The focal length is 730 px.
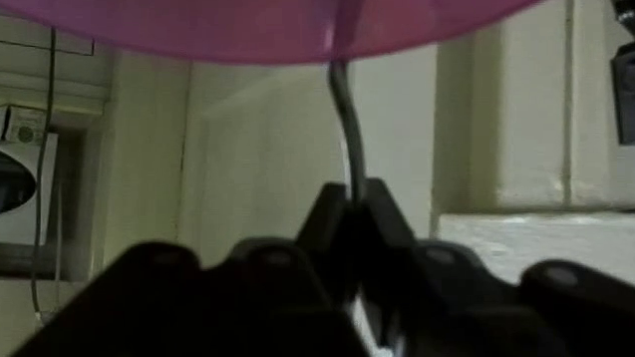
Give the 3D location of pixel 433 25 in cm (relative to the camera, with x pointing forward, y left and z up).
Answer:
(11.2, -1.7, 2.3)

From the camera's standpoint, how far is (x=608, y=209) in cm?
29.9

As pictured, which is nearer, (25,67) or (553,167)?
(553,167)

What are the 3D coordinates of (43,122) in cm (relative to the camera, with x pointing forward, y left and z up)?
(133.1, 52.0, 10.7)

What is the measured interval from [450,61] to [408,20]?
0.28 metres

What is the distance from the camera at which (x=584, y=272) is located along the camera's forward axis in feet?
0.42

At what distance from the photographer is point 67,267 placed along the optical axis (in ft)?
4.98

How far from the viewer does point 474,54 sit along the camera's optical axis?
38.4cm

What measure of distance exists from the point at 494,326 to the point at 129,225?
1186mm

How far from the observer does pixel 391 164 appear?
16.10 inches

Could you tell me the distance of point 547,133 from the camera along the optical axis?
33.2cm

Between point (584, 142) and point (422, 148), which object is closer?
point (584, 142)

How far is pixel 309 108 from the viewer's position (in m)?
0.85

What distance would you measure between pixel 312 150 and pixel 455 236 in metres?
0.48

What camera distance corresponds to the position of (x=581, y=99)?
1.040 ft

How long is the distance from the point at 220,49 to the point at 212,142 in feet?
3.42

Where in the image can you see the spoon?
(348, 125)

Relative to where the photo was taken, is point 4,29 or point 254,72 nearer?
point 254,72
